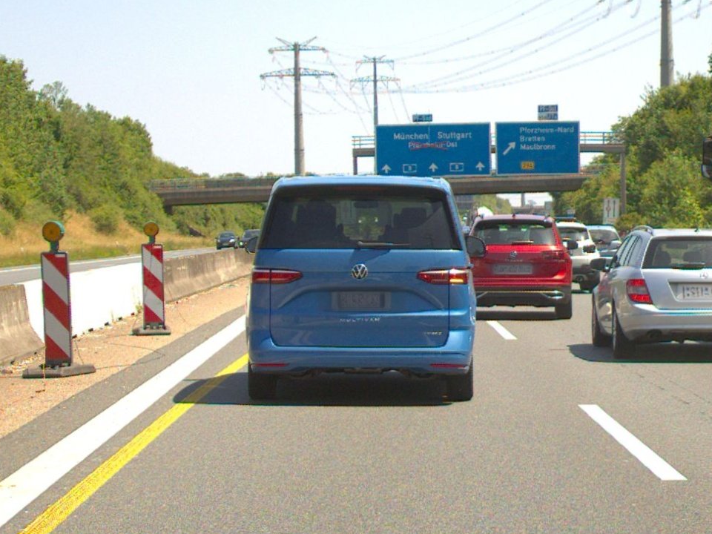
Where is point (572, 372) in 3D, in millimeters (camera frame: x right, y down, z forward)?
(2120, 1034, 24907)

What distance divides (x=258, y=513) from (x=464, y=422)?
19.4ft

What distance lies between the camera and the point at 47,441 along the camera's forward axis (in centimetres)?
1693

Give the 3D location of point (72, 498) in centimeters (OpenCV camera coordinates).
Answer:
(-154, 125, 1388)

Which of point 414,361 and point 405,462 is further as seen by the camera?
point 414,361

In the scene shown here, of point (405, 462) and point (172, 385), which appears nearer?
point (405, 462)

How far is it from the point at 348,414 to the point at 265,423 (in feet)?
3.35

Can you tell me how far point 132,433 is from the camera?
17705mm

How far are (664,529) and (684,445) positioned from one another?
181 inches

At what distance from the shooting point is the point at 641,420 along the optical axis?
61.9 ft

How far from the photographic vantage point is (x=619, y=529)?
12372mm

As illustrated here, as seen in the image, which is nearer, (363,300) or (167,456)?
(167,456)

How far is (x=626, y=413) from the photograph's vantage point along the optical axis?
19728 millimetres

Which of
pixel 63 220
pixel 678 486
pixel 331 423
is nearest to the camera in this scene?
pixel 678 486

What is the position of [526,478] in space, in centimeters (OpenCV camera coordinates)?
(99, 122, 1476)

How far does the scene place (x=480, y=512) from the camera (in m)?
13.0

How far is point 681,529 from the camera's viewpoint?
40.4 ft

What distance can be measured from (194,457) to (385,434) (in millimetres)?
2132

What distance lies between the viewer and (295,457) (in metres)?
15.9

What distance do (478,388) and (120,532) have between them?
29.7 feet

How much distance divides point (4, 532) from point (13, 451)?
13.5 ft

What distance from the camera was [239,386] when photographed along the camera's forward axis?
74.7 feet

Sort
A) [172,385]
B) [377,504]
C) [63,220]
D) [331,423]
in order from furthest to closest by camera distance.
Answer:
[63,220], [172,385], [331,423], [377,504]
